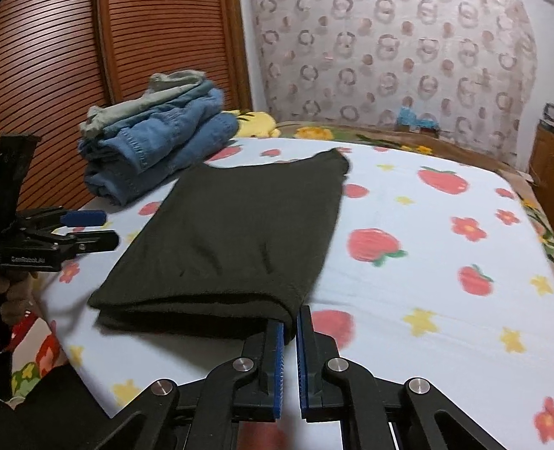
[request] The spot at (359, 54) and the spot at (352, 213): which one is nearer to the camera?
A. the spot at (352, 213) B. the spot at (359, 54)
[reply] A
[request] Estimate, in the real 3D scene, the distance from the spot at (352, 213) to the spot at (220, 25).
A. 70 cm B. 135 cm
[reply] B
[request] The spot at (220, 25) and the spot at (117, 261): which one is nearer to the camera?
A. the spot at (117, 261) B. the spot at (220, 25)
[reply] A
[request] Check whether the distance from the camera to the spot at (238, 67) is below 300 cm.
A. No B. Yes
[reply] B
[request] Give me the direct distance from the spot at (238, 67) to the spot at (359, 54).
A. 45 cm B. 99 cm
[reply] B
